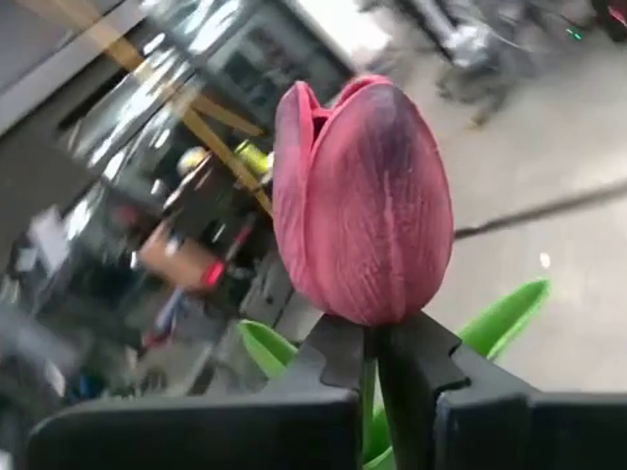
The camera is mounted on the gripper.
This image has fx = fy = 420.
- What's the z-distance of pixel <568, 257> from the camera in feet? Answer in JSON.
- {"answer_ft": 5.1}
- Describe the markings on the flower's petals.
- The petals have fine lengthwise veins and darker purplish patches near the top.
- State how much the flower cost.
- Can't tell from the photo.
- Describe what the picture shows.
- A dark gripper holds a pink tulip with green leaves upright in front of a blurry, tilted, cluttered indoor space with a pale floor.
- How far off is pixel <13, 243> from whoever took this picture in feet? Answer in JSON.
- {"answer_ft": 9.8}
- camera to pixel <201, 300> distance pls
[feet] Answer in JSON.
- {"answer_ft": 8.5}
- How far away does the maroon tulip @ <363, 209> sit from the point where this was shot in feet? Answer in JSON.
- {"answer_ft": 0.3}
